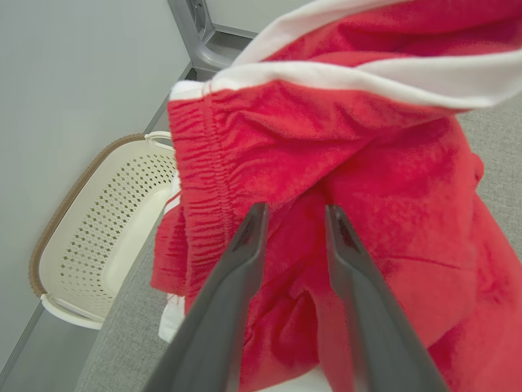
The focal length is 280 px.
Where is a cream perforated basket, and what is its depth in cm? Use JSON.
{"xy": [110, 210], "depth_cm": 49.6}
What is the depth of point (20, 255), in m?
0.397
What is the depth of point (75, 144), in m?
0.434
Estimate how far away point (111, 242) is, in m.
0.507
